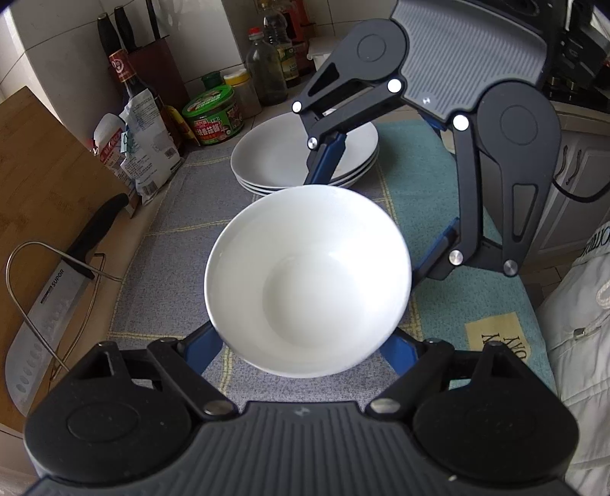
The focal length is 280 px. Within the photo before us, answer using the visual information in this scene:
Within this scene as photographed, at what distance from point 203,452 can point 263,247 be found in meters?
0.137

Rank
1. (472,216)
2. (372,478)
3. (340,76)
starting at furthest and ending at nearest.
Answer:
(340,76)
(472,216)
(372,478)

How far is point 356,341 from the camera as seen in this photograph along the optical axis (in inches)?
5.28

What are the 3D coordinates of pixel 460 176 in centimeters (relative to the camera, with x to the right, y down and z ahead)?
(7.2, -3.6, 11.2)

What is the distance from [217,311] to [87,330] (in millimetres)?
269

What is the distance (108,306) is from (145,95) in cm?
33.0

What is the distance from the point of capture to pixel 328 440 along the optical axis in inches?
1.99

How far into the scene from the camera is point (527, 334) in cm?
17.8

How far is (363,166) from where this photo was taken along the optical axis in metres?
0.295

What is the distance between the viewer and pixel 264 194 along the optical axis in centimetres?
30.1

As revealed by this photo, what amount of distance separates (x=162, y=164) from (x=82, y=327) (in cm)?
28.0

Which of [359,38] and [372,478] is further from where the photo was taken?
[359,38]

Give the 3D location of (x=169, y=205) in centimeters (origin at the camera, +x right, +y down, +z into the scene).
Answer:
(-19.6, -7.4, 38.4)

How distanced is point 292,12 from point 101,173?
1.860ft

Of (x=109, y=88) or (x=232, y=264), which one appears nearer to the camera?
(x=232, y=264)

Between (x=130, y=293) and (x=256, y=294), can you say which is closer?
(x=256, y=294)

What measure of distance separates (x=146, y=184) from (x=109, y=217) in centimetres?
12.3

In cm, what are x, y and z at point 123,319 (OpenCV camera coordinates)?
(-20.5, 7.4, 27.4)

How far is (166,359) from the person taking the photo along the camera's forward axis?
0.275 ft

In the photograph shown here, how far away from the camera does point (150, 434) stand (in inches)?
1.86

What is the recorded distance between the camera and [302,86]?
0.577 m

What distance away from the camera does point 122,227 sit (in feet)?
1.272

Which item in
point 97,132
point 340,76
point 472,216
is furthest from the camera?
point 97,132
